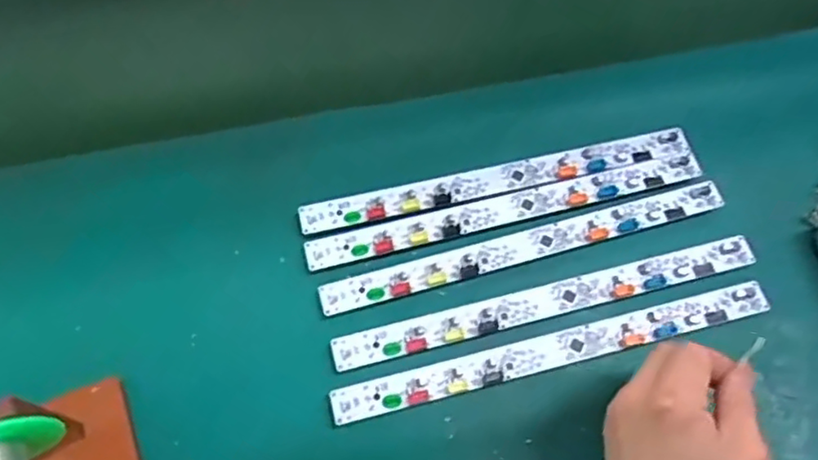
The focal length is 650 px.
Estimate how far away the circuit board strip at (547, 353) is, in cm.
41.9
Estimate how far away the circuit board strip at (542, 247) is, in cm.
45.0
